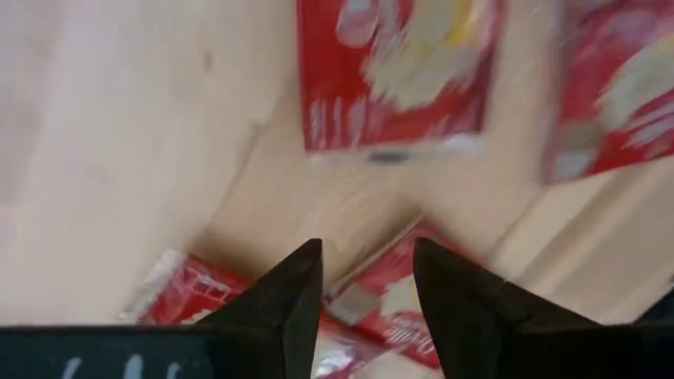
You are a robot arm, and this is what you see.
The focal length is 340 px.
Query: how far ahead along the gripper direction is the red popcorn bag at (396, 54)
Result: 7.7 cm.
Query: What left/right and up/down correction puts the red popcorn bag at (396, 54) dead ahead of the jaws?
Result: Right by 1.7 cm, up by 6.2 cm.
